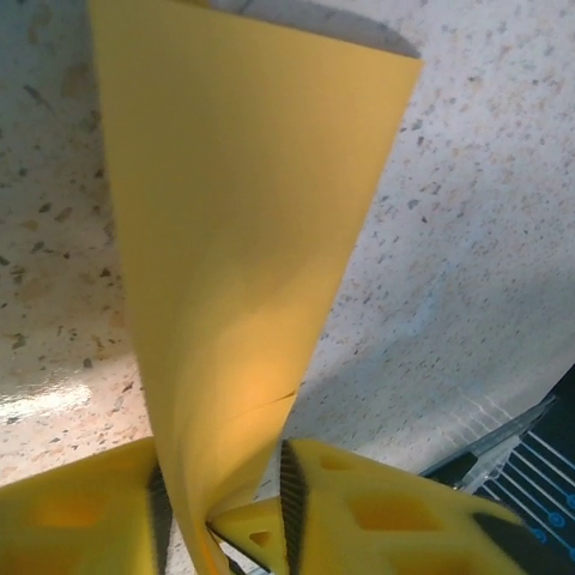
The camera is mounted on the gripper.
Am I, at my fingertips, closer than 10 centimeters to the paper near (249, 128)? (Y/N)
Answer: Y.
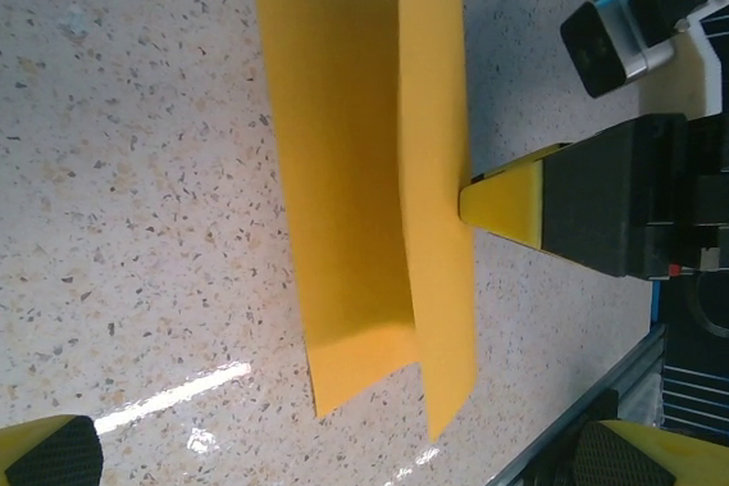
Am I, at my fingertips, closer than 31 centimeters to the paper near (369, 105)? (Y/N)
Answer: Y.
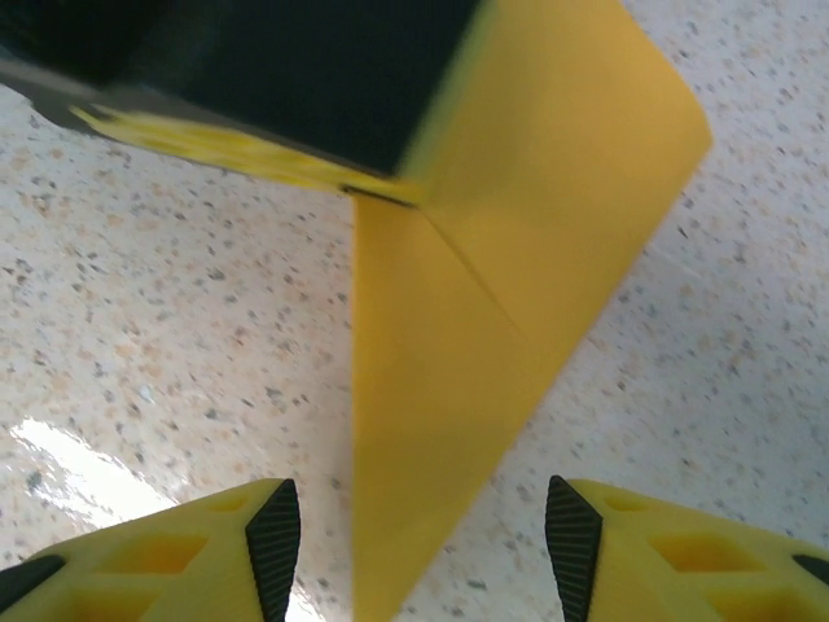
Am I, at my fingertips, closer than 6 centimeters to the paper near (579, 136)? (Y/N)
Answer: N.
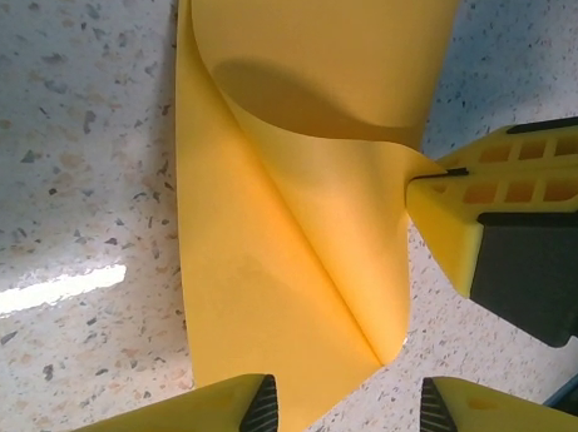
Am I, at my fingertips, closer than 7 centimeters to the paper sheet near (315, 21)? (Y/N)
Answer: N.
